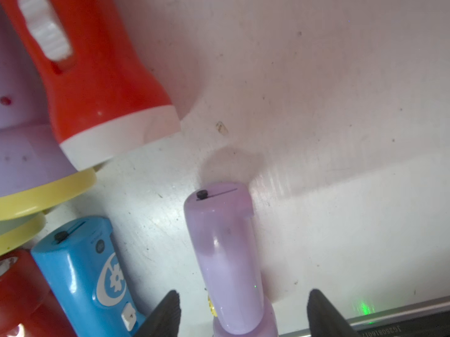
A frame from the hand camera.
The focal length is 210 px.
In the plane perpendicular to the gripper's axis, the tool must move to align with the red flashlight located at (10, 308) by 150 mm left and 37 mm down.
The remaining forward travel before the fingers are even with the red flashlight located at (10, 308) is 21 mm.
